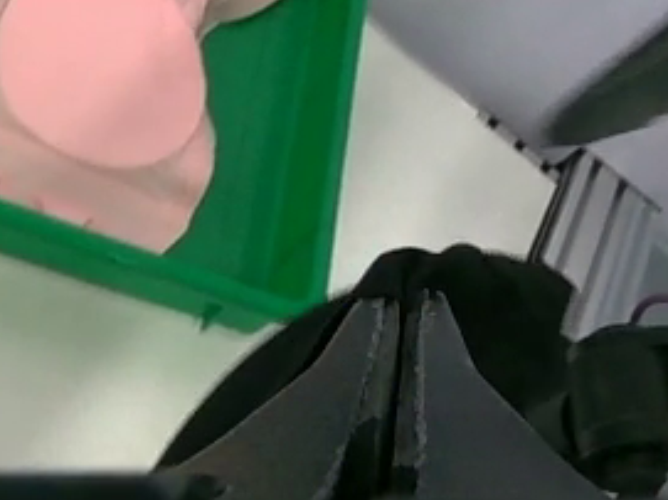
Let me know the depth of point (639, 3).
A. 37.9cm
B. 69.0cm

B

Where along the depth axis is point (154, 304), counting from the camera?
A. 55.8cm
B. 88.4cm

A

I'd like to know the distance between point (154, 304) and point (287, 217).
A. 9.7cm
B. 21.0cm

A

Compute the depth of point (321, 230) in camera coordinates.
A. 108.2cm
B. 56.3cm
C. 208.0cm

B

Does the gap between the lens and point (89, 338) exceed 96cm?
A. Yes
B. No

B

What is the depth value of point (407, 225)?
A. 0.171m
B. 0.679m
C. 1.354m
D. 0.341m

B

